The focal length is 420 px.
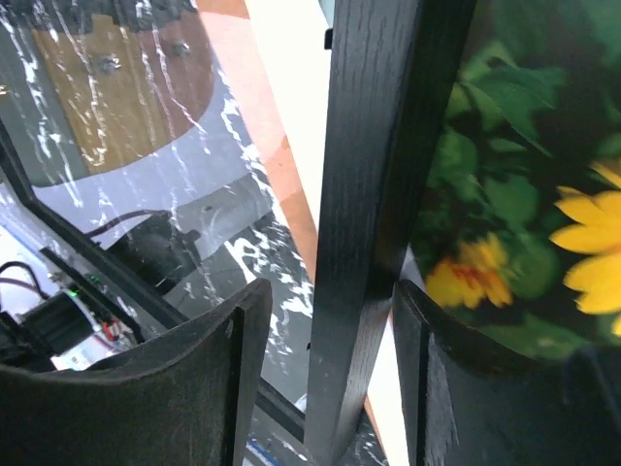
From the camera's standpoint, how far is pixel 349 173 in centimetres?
11.0

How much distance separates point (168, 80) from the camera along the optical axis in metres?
0.182

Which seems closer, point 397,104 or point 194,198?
point 397,104

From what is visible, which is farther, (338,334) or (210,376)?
(338,334)

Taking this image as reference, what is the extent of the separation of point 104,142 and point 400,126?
0.218 m

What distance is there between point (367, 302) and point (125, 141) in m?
0.173

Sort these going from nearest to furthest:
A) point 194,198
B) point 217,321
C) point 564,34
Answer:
point 564,34, point 217,321, point 194,198

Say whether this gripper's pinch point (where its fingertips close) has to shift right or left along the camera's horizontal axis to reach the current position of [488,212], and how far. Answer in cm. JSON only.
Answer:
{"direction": "right", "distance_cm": 4.2}

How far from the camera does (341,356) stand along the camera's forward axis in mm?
161

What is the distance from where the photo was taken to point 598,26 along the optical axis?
74 millimetres

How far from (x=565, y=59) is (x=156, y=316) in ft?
1.109

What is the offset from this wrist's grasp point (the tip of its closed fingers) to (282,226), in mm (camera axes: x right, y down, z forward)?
(-18, -22, 33)

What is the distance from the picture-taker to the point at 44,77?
10.46 inches

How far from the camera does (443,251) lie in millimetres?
128

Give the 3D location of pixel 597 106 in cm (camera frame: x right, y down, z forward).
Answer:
(5.9, -2.6, 8.1)

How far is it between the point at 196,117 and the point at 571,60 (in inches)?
5.69

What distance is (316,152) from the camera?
0.142m

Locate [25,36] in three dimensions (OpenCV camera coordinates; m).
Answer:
(-0.159, -0.111, 0.252)

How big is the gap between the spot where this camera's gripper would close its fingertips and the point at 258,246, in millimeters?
65

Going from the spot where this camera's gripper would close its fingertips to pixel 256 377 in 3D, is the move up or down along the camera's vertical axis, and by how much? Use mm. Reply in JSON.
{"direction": "down", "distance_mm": 23}

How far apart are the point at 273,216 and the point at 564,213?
117mm

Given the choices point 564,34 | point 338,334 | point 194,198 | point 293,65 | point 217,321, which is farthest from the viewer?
point 194,198

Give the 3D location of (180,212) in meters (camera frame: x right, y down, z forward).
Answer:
(-0.071, -0.012, 0.241)

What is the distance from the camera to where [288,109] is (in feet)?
0.461

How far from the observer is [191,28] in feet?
0.509

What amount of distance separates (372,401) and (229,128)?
145mm

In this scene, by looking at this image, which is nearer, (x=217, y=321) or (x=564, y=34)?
(x=564, y=34)
